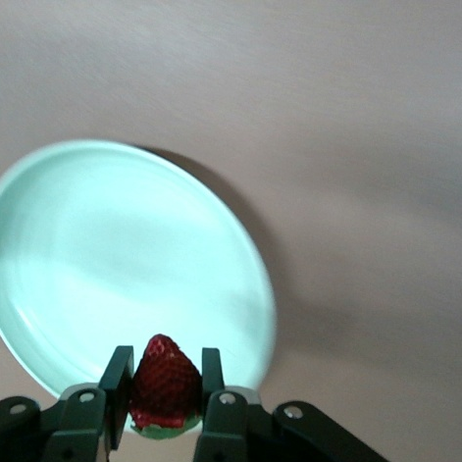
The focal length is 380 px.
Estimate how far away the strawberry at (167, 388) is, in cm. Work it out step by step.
Physical size ≈ 3.5 cm
Edges: (163, 438), (172, 340)
Size in the image = √((172 - 163)² + (438 - 340)²) = 98 px
Distance from the camera = focal length × physical size / size in the image = 380 × 3.5 / 98 = 13.6 cm
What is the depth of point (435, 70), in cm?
17.2
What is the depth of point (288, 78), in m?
0.190
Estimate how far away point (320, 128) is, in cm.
19.4
